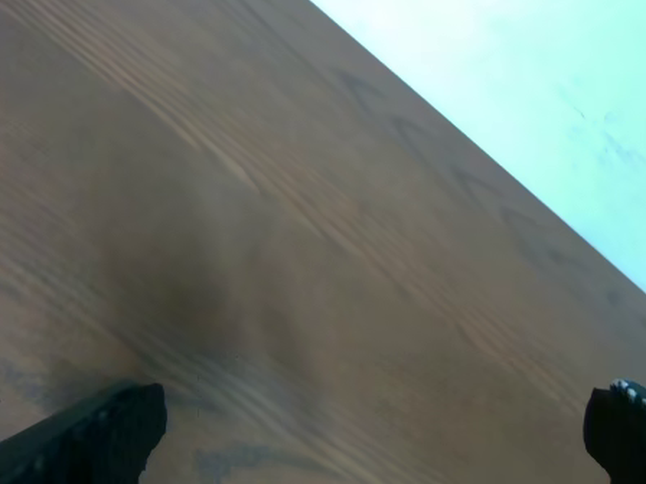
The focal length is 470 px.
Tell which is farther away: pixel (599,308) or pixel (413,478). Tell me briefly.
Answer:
Pixel (599,308), it's more distant.
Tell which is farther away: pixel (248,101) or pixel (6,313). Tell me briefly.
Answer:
Pixel (248,101), it's more distant.
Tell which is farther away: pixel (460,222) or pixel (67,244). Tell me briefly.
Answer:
Pixel (460,222), it's more distant.
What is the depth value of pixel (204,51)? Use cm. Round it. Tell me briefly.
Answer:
Approximately 49 cm.
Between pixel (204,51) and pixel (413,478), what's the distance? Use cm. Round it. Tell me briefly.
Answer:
Around 45 cm.
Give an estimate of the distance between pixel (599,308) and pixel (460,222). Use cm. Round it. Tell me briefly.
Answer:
They're about 28 cm apart.
